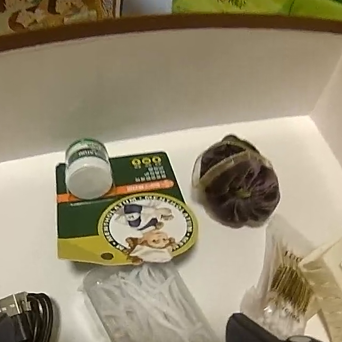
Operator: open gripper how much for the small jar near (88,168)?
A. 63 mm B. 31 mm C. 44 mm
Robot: B
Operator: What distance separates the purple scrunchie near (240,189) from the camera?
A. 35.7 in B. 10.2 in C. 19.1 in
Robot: B
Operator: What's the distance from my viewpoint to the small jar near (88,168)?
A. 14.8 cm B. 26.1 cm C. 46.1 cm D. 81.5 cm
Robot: B
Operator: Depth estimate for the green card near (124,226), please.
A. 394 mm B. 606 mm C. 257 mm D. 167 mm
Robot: C
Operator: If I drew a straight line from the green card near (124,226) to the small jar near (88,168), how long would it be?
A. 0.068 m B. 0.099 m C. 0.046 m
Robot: C
